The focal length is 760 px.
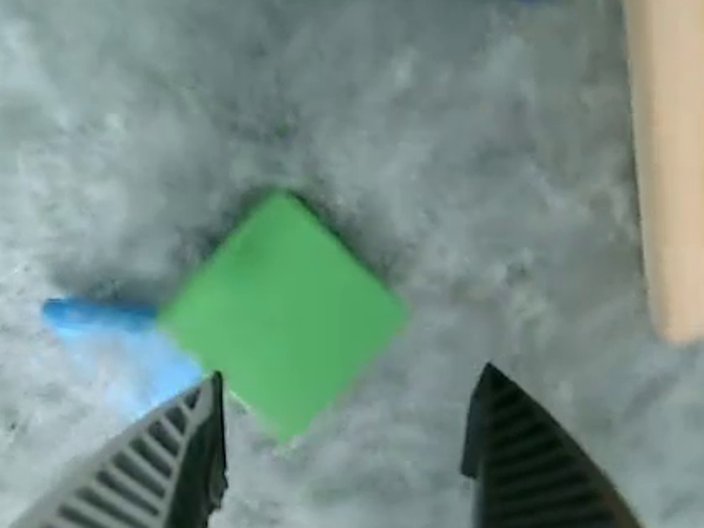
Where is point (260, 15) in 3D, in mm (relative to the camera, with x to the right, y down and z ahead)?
(-15, -41, 127)

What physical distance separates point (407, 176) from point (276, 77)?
31mm

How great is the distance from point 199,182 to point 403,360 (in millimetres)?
58

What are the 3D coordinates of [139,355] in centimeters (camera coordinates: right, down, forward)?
(-4.5, 1.9, 15.7)

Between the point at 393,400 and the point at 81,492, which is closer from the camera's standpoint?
the point at 81,492

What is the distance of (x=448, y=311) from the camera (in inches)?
6.32

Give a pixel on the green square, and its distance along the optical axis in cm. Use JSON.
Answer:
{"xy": [280, 314], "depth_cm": 14.9}

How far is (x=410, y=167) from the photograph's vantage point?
0.145 meters

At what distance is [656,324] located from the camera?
6.38 inches

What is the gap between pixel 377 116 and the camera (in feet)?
0.458

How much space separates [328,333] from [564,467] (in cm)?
6.1

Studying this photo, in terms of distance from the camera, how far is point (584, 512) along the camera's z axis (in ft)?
0.308

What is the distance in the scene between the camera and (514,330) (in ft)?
0.537

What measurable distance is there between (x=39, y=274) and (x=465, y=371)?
93mm

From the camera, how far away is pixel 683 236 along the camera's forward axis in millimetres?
149

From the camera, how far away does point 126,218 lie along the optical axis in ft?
0.479

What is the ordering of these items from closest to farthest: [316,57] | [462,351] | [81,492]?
[81,492] → [316,57] → [462,351]

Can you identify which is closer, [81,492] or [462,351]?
[81,492]
